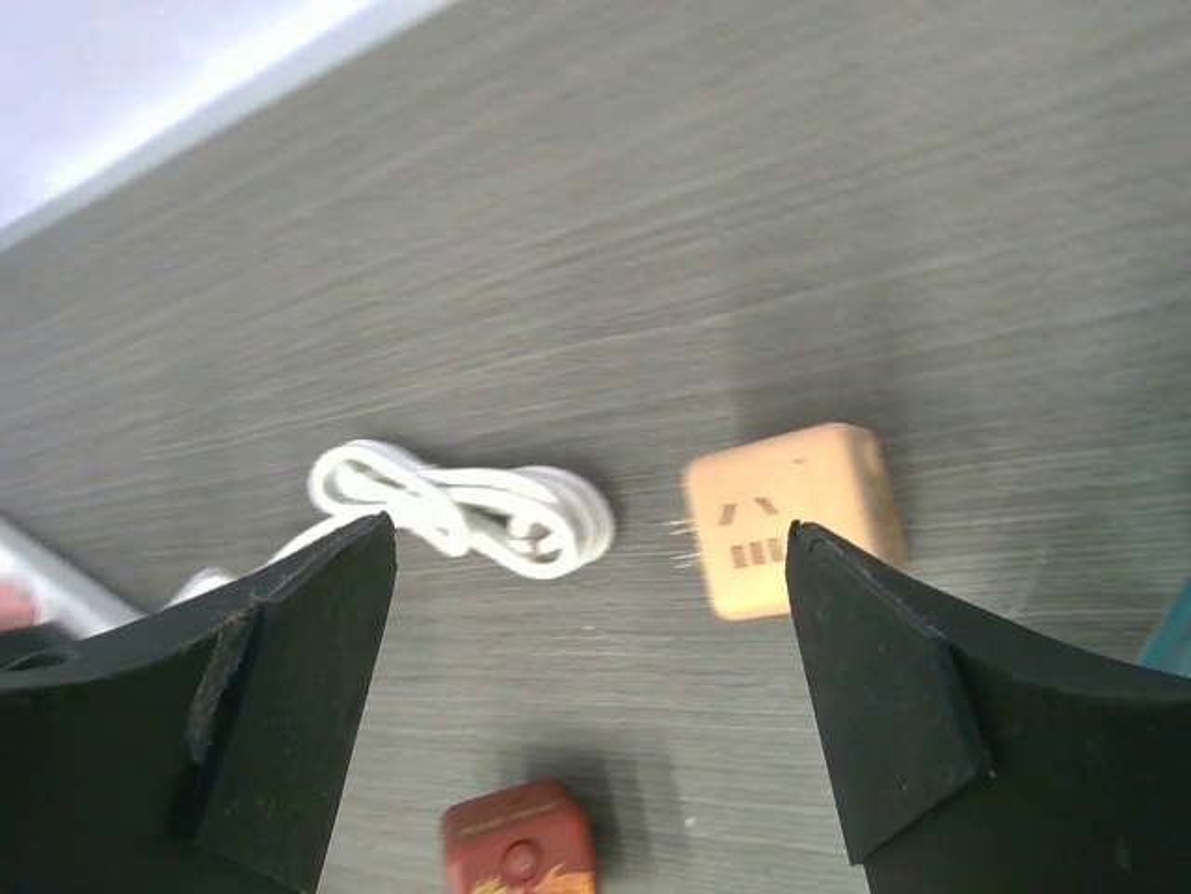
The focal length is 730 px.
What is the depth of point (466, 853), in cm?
27.5
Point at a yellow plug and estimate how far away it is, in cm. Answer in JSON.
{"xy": [821, 474], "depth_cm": 22.8}
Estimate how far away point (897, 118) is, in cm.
27.3
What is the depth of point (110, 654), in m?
0.07
